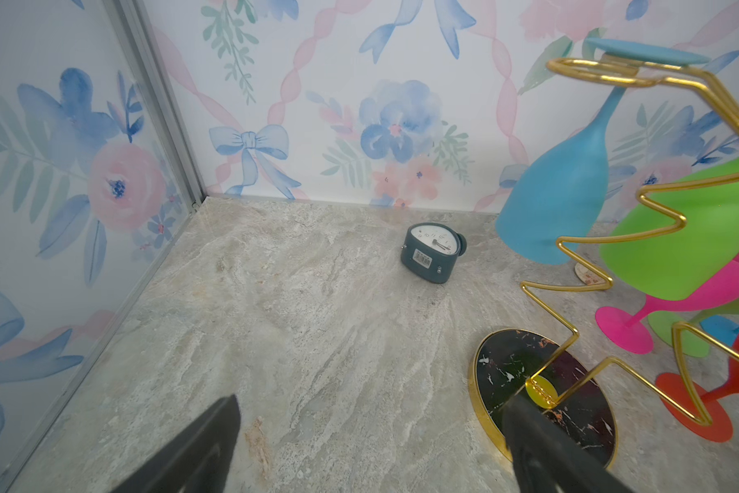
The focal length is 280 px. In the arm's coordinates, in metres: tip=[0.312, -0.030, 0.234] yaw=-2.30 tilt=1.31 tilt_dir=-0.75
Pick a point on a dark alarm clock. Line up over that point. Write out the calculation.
Dark alarm clock: at (432, 247)
Going straight down, the gripper lands: below the image
Offset right in the image: about 0.113 m
Offset up in the image: about 0.280 m
Image right, in the arm's axes = (cos(yaw), sin(yaw)) = (cos(-2.30), sin(-2.30)) = (-0.666, -0.746)
Image up, in the arm's axes = (-sin(yaw), cos(yaw)) = (0.746, -0.666)
Move = offset right * image right + offset up * image up = 0.113 * (-0.666, -0.746) + 0.280 * (0.746, -0.666) = (0.134, -0.271) m
Target = tip + move = (0.312, -0.030) + (0.134, -0.271) = (0.446, -0.301) m
Distance to move = sqrt(0.134^2 + (-0.271)^2) = 0.302 m
Lined up before moving (within 0.02 m)? 0.302 >= 0.02, so no
